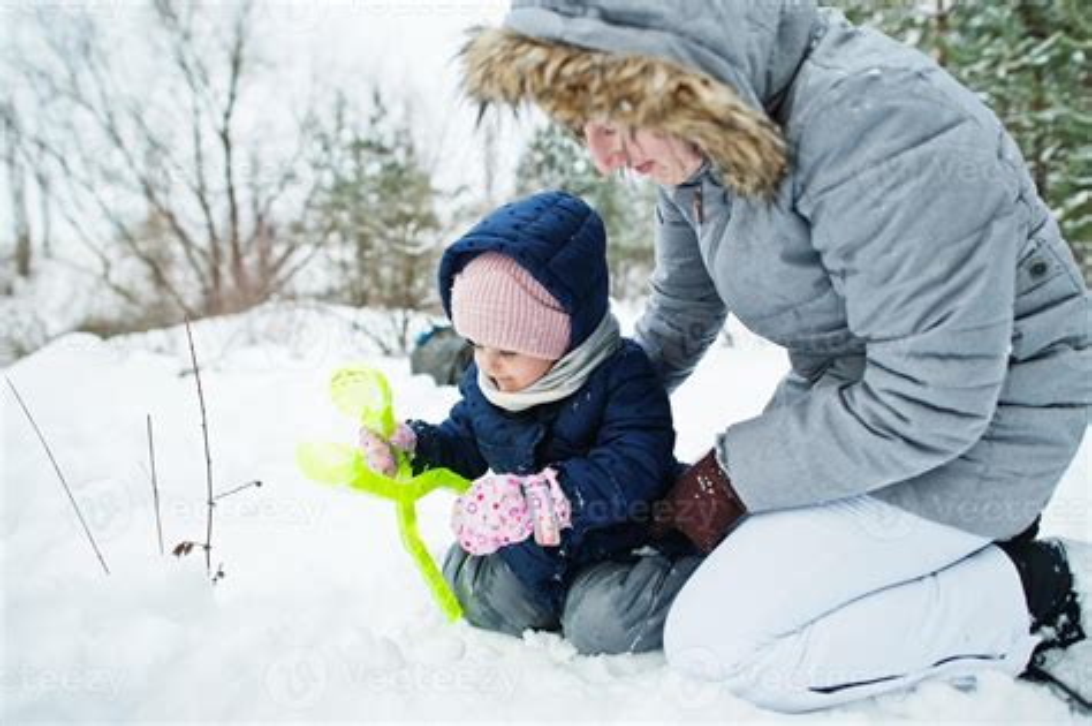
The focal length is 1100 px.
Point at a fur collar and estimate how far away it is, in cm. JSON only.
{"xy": [627, 100], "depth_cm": 106.4}
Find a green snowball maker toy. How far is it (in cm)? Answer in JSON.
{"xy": [358, 475], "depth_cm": 138.3}
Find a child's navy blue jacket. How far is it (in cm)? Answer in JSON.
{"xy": [574, 427], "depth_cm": 140.1}
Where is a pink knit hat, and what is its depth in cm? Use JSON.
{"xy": [507, 309], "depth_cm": 135.8}
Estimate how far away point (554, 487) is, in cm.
129.5
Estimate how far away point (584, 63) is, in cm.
106.3
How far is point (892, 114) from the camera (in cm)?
108.9
